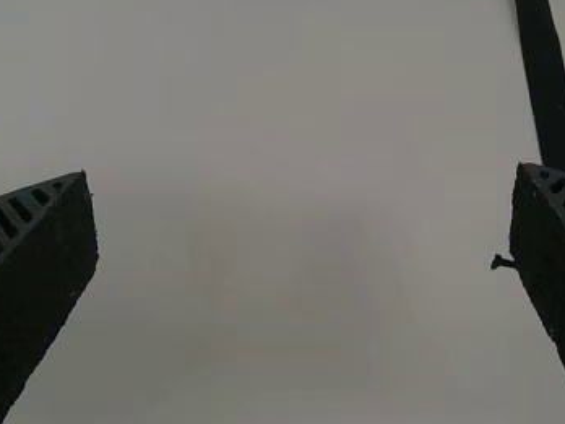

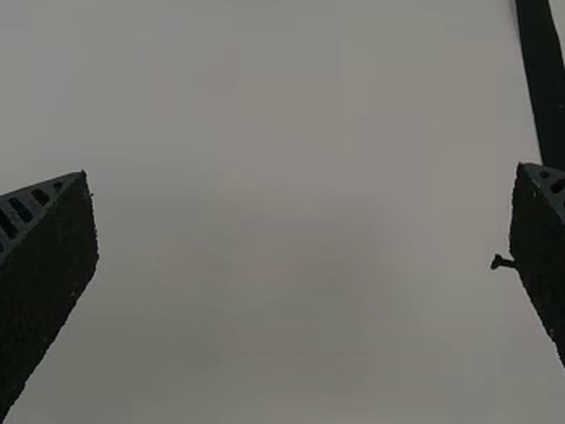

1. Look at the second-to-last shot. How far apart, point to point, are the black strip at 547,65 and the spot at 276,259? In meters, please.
0.205 m
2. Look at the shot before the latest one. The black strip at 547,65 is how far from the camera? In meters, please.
0.368 m
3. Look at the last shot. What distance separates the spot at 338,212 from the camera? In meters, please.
0.319 m
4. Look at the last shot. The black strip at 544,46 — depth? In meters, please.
0.377 m
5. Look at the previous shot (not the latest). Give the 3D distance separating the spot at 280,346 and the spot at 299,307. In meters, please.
0.020 m
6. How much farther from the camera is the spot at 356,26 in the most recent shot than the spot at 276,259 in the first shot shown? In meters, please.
0.093 m
